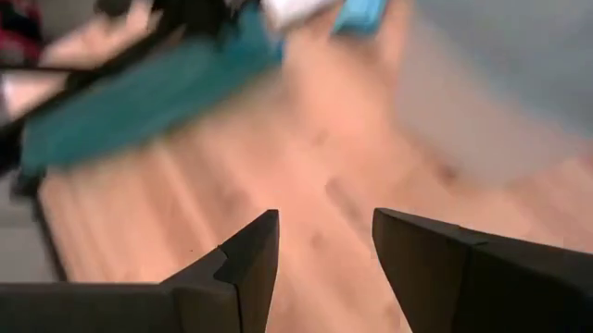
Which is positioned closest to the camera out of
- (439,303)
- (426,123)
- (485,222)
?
(439,303)

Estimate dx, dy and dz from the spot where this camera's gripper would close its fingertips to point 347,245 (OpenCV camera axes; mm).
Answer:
(53, 80, 273)

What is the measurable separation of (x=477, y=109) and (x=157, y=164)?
0.47m

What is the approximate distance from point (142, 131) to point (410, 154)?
388mm

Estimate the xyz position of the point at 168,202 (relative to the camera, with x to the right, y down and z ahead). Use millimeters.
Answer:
(-189, 49, 434)

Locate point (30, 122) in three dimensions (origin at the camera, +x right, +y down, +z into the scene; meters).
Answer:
(-0.426, -0.072, 0.473)

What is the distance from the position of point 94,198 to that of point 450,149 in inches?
20.61

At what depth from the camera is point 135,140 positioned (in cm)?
45.2

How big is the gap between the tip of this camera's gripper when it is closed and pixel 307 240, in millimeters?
292

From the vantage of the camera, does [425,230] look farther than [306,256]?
No

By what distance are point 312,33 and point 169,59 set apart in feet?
0.76

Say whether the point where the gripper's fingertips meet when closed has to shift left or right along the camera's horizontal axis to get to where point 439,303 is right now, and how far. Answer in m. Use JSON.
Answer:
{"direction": "right", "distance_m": 0.020}

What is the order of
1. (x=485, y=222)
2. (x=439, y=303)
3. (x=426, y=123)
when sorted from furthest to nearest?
(x=426, y=123)
(x=485, y=222)
(x=439, y=303)

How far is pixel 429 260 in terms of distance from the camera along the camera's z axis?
0.235ft

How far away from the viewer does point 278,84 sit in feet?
1.55

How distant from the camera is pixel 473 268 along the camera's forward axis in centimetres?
5.9

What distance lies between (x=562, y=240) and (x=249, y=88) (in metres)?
0.46

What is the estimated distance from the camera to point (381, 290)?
14.18 inches

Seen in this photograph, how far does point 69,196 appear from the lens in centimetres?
46.0

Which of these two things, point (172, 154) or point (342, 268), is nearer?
point (342, 268)

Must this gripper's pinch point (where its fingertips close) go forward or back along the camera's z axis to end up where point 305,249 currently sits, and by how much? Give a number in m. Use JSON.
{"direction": "forward", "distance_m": 0.278}

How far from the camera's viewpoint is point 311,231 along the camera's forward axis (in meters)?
0.39

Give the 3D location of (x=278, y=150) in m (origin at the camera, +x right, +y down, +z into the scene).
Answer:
(-0.029, -0.026, 0.437)

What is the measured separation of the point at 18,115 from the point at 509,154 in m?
0.76

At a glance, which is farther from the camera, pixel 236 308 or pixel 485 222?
pixel 485 222

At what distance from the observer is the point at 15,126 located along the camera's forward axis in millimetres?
478

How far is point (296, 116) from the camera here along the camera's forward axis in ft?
1.48
